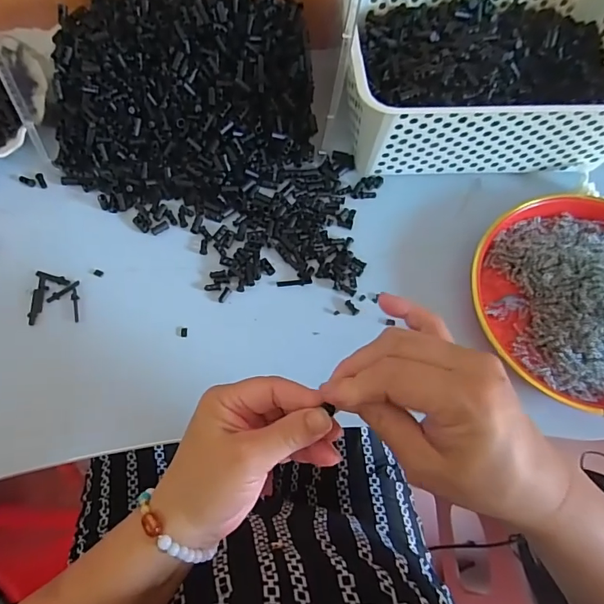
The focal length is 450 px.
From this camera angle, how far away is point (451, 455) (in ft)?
0.759

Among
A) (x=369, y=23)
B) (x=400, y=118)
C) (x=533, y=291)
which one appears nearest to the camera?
(x=400, y=118)

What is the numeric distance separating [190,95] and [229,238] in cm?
15.4

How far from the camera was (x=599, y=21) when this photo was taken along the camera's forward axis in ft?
1.797

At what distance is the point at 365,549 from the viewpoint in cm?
37.5

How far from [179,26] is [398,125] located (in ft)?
0.773

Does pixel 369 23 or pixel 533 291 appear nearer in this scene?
pixel 533 291

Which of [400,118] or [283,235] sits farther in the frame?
[283,235]

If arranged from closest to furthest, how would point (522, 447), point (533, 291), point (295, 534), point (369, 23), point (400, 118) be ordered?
point (522, 447) < point (295, 534) < point (400, 118) < point (533, 291) < point (369, 23)

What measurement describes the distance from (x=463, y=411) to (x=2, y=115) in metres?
0.522

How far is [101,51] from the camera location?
0.448 m

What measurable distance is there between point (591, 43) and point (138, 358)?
23.70 inches

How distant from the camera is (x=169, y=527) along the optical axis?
253 millimetres

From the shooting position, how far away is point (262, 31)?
46.4cm

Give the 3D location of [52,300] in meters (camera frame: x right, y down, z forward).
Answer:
(-0.244, -0.001, 0.416)

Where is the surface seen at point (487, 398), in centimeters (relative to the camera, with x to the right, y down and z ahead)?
(8.7, 4.6, 22.3)

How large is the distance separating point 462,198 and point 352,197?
0.409ft

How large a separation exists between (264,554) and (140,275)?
27.9cm

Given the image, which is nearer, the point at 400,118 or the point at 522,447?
the point at 522,447

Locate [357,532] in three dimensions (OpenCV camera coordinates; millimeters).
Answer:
(48, 212, 412)

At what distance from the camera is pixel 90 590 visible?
0.248 m

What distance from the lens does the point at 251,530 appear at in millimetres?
376

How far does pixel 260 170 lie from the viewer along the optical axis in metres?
0.496
